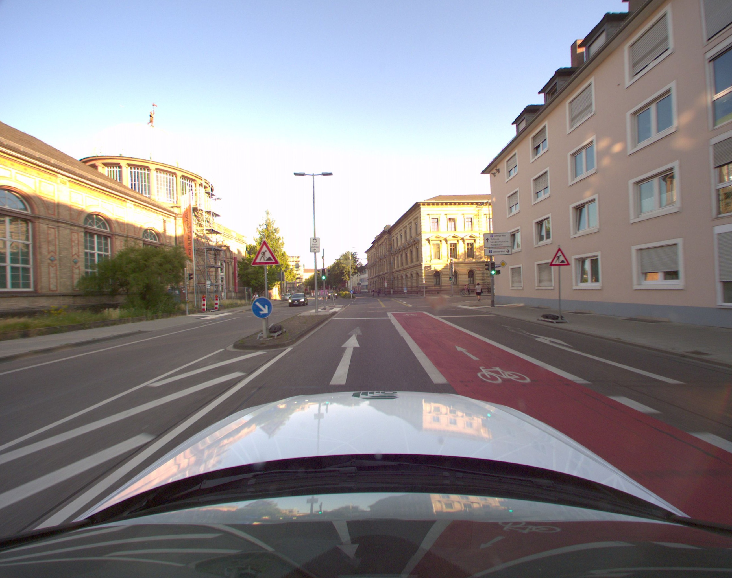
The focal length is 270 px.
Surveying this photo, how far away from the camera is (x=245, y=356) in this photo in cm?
634

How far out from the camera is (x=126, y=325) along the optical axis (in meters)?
14.9

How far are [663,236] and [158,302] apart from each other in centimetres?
2664

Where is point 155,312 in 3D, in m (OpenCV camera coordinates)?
(-14.59, 1.63, 18.50)

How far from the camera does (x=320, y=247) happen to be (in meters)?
19.4

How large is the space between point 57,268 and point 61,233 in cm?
228

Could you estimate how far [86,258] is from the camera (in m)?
19.6

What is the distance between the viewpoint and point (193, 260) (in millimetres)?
22993

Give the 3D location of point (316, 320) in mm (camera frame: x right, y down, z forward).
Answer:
(-2467, 1493, 12421)

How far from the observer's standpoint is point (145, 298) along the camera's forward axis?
1971 centimetres

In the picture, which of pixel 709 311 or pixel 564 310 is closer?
pixel 709 311

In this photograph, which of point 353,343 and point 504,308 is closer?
point 353,343

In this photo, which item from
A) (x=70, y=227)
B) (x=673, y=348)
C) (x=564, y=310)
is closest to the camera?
(x=673, y=348)

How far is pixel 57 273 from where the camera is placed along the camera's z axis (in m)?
17.5

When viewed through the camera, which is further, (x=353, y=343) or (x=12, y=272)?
(x=12, y=272)

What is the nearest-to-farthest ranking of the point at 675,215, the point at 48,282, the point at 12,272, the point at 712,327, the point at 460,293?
the point at 712,327, the point at 675,215, the point at 12,272, the point at 48,282, the point at 460,293

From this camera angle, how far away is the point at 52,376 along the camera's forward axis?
5.67 metres

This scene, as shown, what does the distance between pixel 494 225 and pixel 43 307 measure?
1237 inches

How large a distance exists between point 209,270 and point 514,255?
3293 cm

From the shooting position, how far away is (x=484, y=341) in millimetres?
7774

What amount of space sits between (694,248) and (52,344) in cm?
2180

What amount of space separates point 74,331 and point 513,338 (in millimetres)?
18667

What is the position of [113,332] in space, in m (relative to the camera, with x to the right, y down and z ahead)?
(-11.59, 2.00, 12.33)
